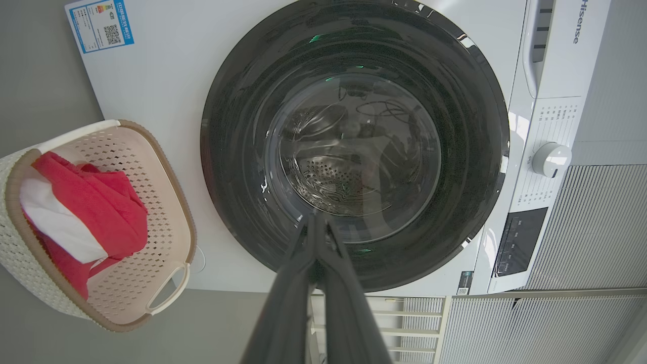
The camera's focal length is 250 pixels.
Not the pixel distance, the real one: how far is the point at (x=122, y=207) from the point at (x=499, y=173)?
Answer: approximately 0.480 m
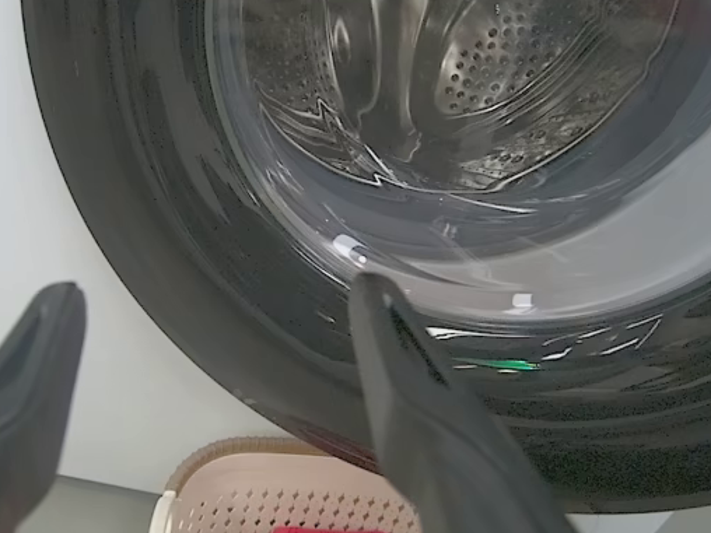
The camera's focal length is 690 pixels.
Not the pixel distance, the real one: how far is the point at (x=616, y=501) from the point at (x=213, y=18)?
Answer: approximately 0.313 m
